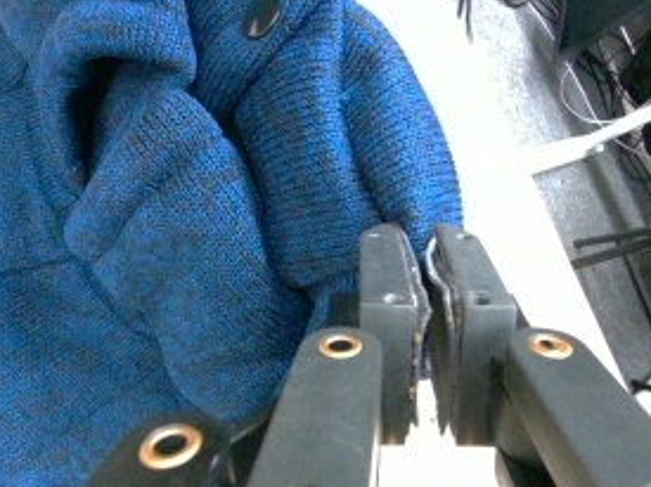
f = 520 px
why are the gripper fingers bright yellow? They aren't yellow, the gripper fingers are dark grey.
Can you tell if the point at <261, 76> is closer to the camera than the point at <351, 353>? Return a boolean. false
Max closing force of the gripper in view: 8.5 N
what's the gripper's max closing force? 8.5 N
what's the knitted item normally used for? wearing to keep warm
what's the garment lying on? It's lying on a white table.
